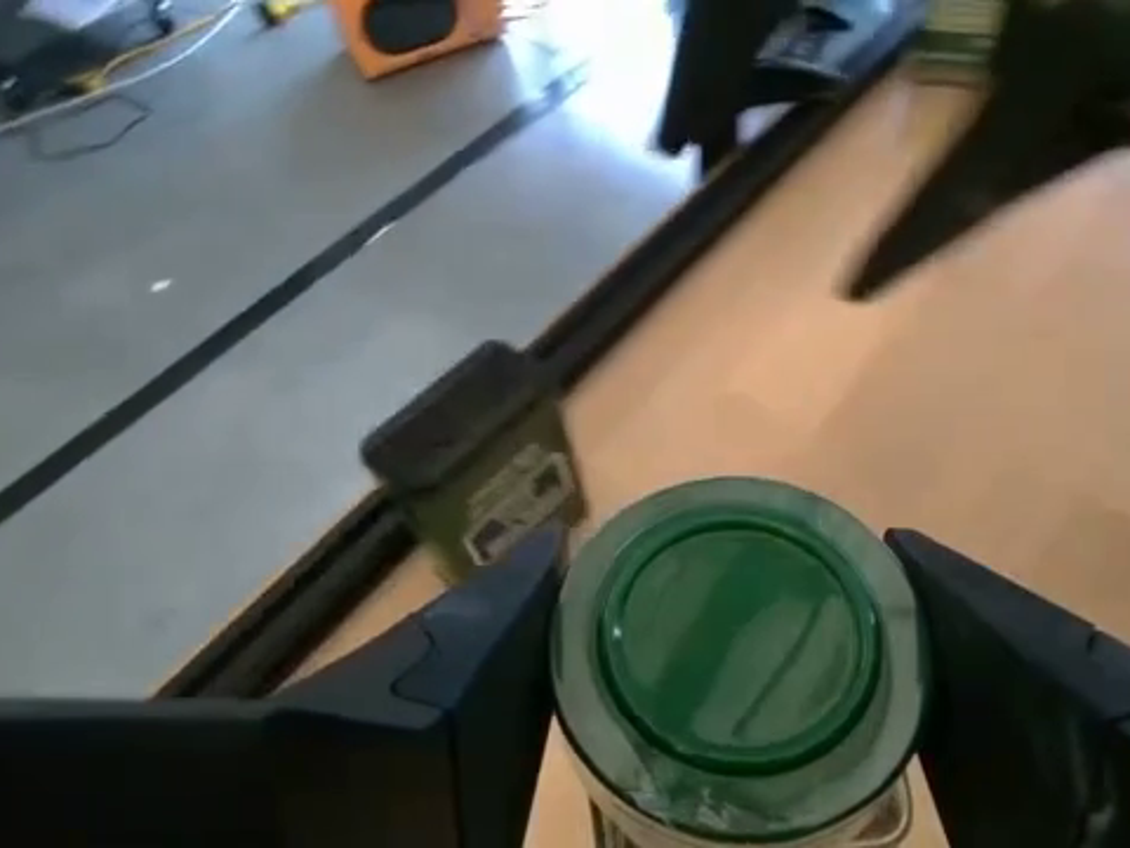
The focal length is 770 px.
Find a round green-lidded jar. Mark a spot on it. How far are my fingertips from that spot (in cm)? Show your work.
Where the fingertips would meet: pixel (730, 565), depth ≈ 11.0 cm
Round green-lidded jar: pixel (738, 644), depth ≈ 8.7 cm
Forward = object depth - fingertip depth = 8.7 - 11.0 = -2.3 cm
Right of the fingertips ≈ -0.1 cm
Down from the fingertips ≈ 0.5 cm
Total distance = √(forward² + right² + down²) = √((-2.3)² + (-0.1)² + 0.5²) = 2.4 cm
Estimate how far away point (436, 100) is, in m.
2.12
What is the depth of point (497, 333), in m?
1.52
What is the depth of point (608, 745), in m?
0.08
